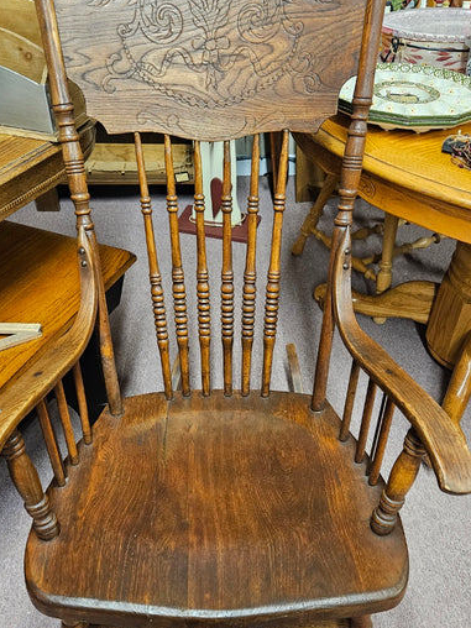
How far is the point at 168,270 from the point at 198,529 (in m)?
1.53

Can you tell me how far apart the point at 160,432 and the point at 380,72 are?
3.34 ft

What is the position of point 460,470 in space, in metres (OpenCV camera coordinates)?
(0.27, 0.19, 0.71)

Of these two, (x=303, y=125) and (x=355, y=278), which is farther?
(x=355, y=278)

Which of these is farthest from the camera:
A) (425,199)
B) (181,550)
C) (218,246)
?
(218,246)

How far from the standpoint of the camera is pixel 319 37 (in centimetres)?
96

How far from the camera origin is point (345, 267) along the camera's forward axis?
102 cm

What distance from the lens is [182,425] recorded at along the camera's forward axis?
43.4 inches

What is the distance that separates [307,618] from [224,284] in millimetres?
571

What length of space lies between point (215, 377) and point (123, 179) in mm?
1244

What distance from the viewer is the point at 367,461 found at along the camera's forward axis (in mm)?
1025

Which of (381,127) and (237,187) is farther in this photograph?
(237,187)

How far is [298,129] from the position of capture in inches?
40.2

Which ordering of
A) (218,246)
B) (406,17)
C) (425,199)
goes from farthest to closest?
(218,246), (406,17), (425,199)

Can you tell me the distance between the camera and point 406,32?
1.46 m

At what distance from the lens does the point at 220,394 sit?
3.87 ft

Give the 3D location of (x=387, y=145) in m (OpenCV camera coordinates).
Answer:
(0.33, -0.36, 1.27)

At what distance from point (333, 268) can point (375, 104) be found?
50cm

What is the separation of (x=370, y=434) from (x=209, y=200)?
4.11ft

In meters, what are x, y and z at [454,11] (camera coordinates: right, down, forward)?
(0.61, -0.85, 1.68)

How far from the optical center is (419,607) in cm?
130

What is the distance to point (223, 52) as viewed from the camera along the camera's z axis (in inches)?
38.5

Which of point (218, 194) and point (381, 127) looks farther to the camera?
point (218, 194)
